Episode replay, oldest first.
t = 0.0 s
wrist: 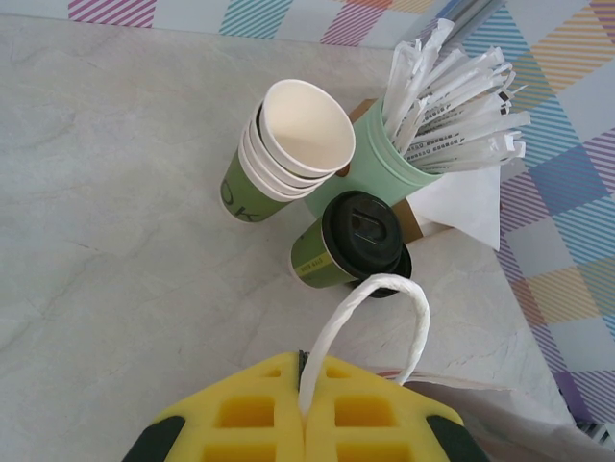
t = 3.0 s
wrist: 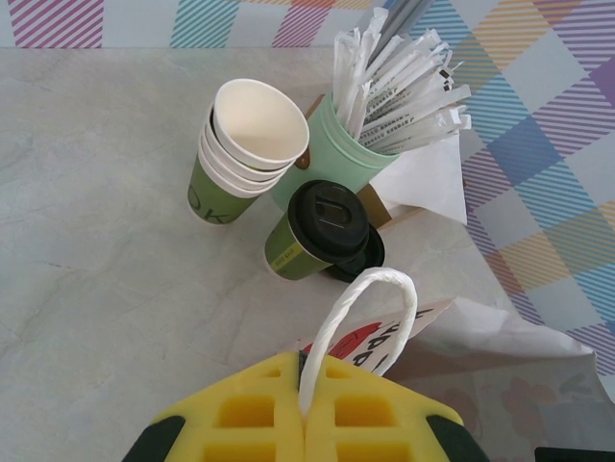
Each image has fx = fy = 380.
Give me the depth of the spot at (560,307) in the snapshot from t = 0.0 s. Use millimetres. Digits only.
650
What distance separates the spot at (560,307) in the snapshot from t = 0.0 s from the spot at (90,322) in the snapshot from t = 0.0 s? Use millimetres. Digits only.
714
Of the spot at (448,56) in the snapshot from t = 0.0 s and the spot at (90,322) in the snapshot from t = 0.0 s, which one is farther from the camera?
spot at (448,56) in the snapshot from t = 0.0 s
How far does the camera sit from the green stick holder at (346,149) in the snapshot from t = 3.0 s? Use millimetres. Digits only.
384
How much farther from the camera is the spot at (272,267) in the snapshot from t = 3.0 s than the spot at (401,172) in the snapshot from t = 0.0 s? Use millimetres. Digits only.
59
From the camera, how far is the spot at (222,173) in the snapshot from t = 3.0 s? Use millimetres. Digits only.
333
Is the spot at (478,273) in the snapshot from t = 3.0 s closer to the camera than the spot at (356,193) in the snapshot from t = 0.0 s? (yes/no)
No.
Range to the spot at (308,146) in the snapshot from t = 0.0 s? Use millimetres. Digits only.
361
